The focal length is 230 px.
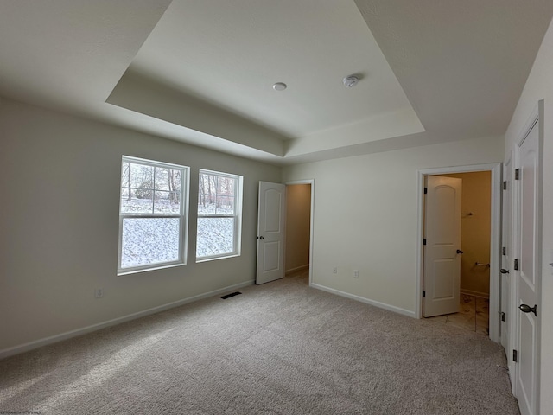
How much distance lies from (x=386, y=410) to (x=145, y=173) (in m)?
3.59

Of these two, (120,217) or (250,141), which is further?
(250,141)

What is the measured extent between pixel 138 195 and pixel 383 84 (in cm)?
322

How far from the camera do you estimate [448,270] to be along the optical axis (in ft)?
11.1

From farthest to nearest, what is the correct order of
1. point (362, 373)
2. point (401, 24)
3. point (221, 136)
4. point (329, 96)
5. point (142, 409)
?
point (221, 136) > point (329, 96) > point (362, 373) > point (142, 409) > point (401, 24)

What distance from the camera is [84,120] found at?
261cm

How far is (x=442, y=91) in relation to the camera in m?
1.87

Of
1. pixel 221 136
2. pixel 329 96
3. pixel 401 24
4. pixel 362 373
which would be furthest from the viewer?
pixel 221 136

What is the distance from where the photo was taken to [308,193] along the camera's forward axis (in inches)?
247

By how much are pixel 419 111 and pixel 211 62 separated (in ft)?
6.61

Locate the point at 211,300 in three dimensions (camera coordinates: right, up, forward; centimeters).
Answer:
(-104, -148, 368)

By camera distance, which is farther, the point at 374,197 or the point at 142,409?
the point at 374,197

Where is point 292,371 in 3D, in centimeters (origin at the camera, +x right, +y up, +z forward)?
(14, -146, 206)

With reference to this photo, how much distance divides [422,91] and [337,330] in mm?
2654

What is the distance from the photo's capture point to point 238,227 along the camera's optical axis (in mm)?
4355

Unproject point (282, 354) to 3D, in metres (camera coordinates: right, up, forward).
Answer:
(0.06, -1.47, 2.30)

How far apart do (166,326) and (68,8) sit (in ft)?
9.74

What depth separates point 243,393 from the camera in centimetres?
180

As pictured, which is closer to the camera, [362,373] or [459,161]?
[362,373]

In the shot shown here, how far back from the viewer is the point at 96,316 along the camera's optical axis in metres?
2.70

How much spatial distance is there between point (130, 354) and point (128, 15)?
272 centimetres

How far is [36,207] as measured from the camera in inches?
91.4

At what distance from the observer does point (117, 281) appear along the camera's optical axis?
2.86m
